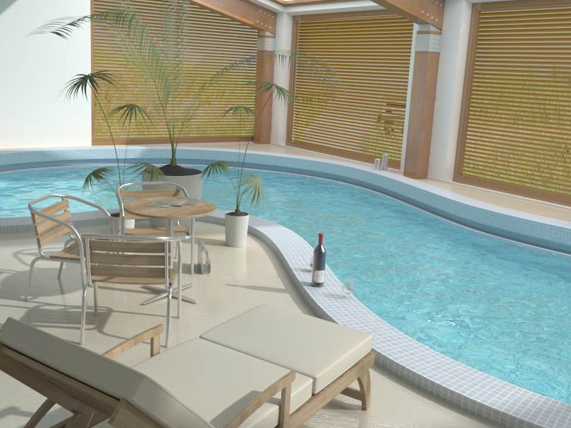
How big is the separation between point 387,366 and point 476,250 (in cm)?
419

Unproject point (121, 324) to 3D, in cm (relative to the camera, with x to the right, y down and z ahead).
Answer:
(-114, 76, 435)

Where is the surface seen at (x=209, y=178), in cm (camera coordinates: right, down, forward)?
(-140, -66, 1160)

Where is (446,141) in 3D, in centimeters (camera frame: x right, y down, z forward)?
(276, -125, 1089)

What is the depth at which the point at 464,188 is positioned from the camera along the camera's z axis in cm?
1051

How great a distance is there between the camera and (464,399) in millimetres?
3501

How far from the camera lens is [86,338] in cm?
408

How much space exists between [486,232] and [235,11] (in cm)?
805

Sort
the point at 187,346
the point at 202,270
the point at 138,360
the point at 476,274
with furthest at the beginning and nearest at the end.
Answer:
1. the point at 476,274
2. the point at 202,270
3. the point at 138,360
4. the point at 187,346

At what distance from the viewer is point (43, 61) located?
39.6ft

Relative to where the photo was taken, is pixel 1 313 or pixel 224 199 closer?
pixel 1 313

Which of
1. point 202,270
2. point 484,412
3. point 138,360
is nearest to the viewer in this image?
point 484,412

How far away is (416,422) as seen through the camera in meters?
3.36

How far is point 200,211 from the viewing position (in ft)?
15.3

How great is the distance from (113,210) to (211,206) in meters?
2.84

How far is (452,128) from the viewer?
10843mm

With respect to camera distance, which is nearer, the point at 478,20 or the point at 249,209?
the point at 249,209

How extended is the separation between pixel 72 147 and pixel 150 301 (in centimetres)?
830

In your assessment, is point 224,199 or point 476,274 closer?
point 476,274

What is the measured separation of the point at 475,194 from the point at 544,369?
224 inches

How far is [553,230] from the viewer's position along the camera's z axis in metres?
7.84

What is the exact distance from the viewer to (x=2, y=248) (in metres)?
5.88

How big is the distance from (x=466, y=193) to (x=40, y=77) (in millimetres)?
8258
